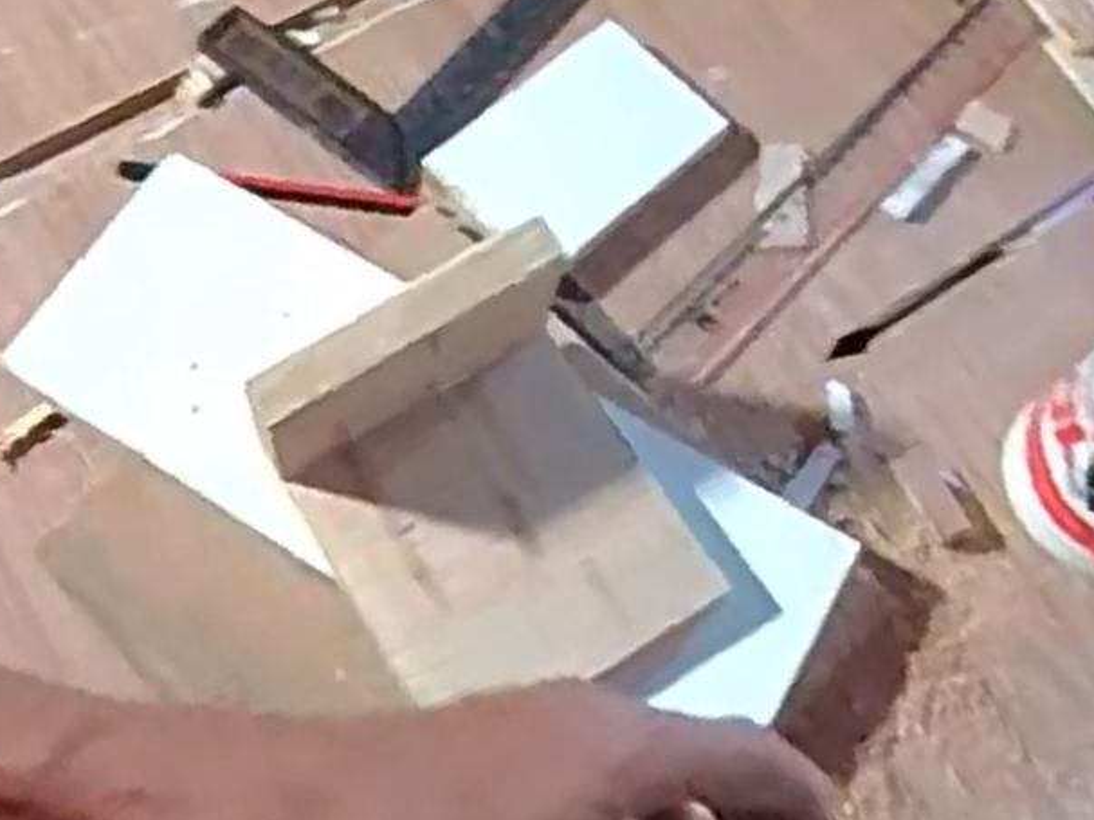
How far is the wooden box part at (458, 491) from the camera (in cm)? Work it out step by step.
Opposite edges: (417, 275), (616, 675)
Physical span ≈ 14.5 cm
Span in pixels = √((616 − 417)² + (675 − 275)²) = 447 px
Focal length ≈ 1450 px
Distance = focal length × physical span / span in pixels = 1450 × 14.5 / 447 = 47.0 cm
